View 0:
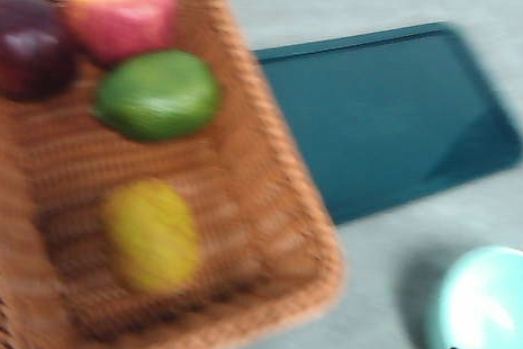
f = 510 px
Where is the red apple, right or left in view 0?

left

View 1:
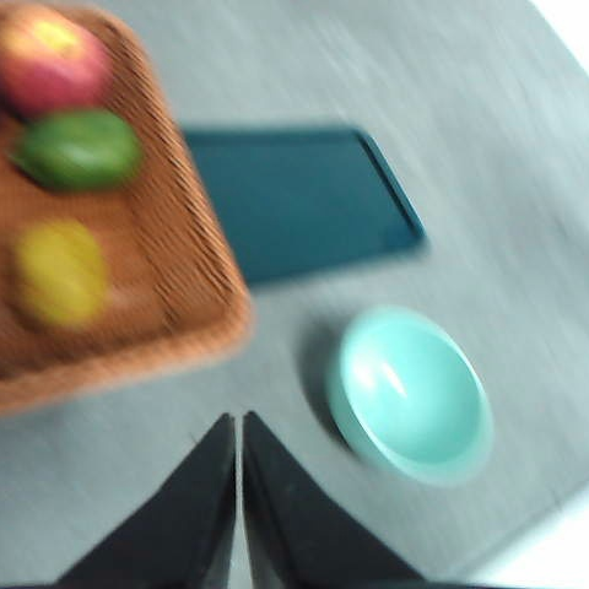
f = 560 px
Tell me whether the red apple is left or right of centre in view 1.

left

